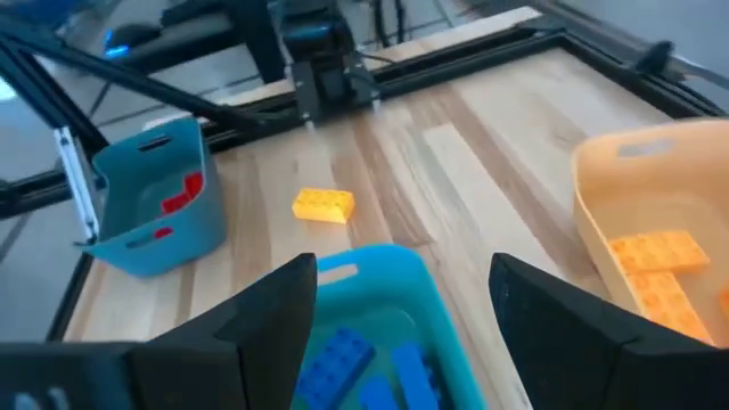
Prompt: Determine whether the gripper fingers lie to the left or right of the blue block at (327, 379) in image coordinates.
Response: right

Prompt: In this image, would the yellow brick at (325, 205) be right or left of the teal bin at (163, 227)?
Response: right

Prompt: Retreating from the blue block at (327, 379): gripper down or up in the image?
Response: up

